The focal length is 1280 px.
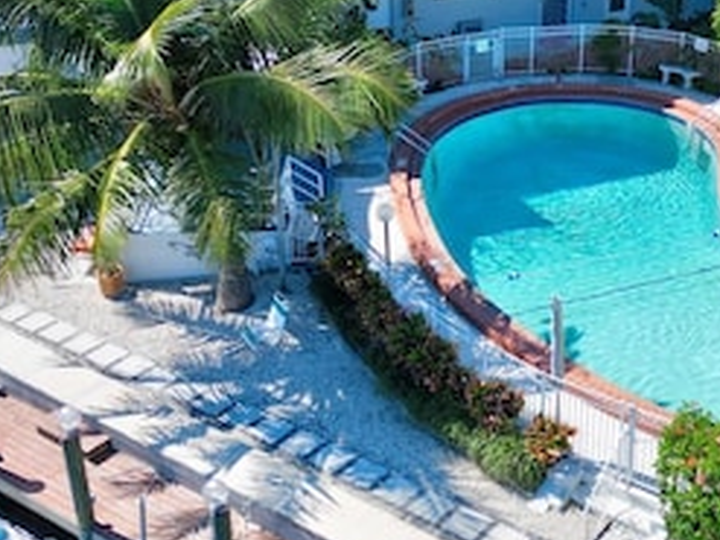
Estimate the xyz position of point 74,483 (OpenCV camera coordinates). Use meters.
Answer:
(-4.23, 3.16, 19.66)

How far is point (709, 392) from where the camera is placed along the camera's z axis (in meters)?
22.3

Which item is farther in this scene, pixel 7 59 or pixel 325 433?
pixel 7 59

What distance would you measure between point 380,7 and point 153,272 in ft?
41.5

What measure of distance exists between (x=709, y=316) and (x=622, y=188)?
6.28 m

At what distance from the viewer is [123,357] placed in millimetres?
24011

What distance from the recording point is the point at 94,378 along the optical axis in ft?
77.0

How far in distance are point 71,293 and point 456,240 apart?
8186 mm

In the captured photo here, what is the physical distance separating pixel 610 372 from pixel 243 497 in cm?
708

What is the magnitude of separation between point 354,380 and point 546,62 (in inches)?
583

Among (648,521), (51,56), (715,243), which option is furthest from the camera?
(715,243)

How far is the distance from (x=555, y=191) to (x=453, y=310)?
6.76 meters

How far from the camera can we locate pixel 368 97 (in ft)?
68.2

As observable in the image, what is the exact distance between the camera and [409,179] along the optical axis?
29402 millimetres

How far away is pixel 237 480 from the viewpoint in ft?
67.8

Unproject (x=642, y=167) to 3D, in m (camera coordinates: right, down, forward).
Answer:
(7.00, -2.52, 31.06)

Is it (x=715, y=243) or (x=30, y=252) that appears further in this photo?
(x=715, y=243)

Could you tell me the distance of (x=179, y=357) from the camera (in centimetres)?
2392

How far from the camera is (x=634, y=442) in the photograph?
63.4ft

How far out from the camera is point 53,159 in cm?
2179

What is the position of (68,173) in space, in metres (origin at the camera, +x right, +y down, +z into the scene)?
(-4.84, -1.62, 21.84)

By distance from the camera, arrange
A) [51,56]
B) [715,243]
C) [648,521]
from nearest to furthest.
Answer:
[648,521] < [51,56] < [715,243]

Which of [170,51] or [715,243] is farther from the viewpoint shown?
[715,243]
